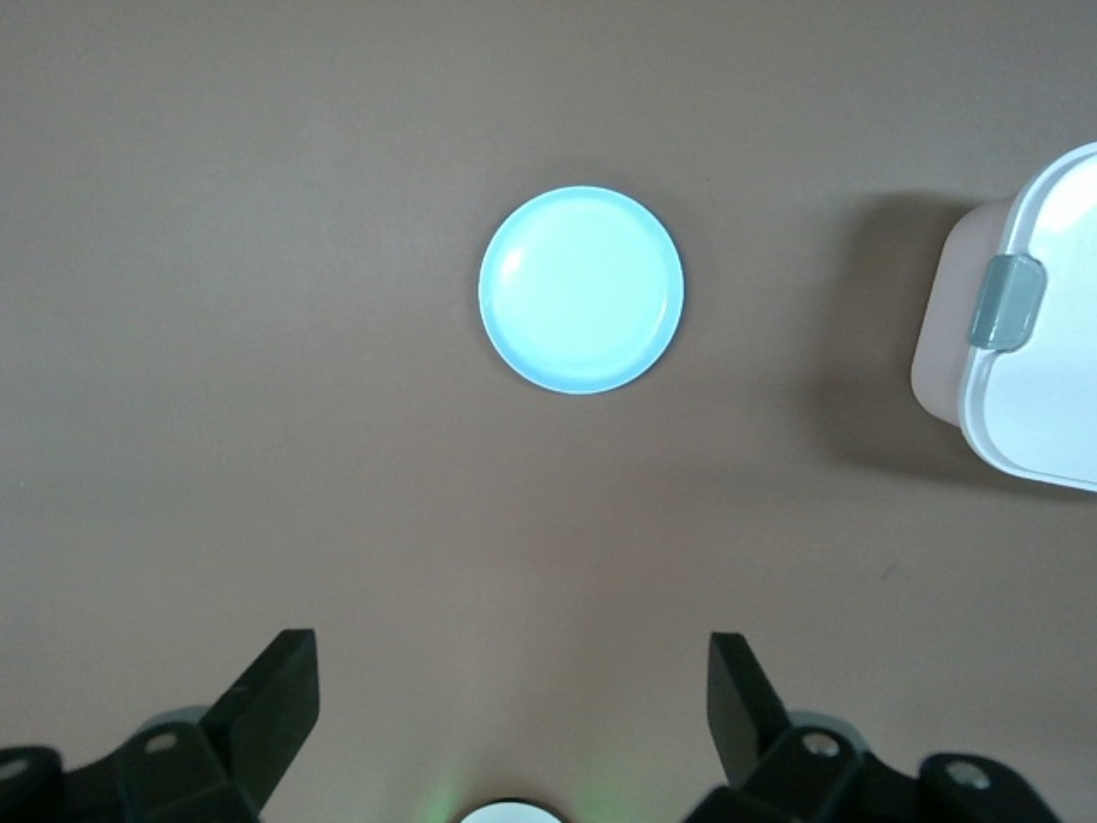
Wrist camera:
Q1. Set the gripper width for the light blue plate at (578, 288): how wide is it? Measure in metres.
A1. About 0.187 metres.

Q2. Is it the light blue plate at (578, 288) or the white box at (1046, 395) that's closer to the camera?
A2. The white box.

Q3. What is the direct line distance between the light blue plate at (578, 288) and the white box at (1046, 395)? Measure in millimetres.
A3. About 373 millimetres.

